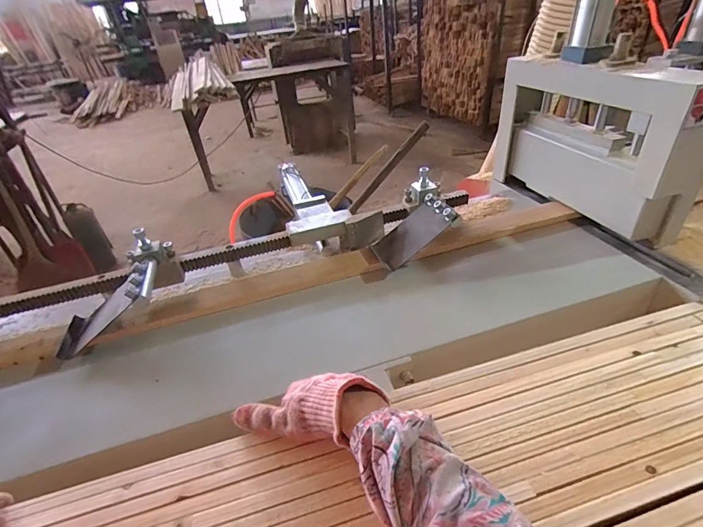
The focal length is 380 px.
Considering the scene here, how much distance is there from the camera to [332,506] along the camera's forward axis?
0.335m

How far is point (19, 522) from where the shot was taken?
1.152ft

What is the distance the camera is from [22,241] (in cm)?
169.0

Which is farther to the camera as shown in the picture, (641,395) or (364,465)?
(641,395)

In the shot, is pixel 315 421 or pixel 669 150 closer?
pixel 315 421

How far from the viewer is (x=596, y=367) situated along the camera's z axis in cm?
42.1

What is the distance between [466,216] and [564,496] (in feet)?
1.892

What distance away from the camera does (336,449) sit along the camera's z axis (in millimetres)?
374

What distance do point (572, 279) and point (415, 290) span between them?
264 millimetres

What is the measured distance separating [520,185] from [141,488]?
2.938 feet

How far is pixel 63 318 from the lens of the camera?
0.679 meters

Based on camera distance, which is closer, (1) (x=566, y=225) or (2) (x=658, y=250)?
(2) (x=658, y=250)

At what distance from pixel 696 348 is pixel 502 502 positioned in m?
0.325

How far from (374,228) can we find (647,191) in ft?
1.464

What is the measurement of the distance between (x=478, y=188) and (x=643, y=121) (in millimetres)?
486

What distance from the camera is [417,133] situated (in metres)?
1.508

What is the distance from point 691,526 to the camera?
11.73 inches

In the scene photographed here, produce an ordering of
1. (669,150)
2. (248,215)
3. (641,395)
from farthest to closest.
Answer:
(248,215) > (669,150) > (641,395)

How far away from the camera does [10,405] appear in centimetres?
58.2

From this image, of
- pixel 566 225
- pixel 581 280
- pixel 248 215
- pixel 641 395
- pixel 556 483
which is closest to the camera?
pixel 556 483

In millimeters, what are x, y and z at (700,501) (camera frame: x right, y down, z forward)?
(283, 193, 310)

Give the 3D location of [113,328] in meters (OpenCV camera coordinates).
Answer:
(-0.386, 0.105, 0.619)

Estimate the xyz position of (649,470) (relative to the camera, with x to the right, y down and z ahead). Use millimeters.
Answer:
(260, 181, 333)
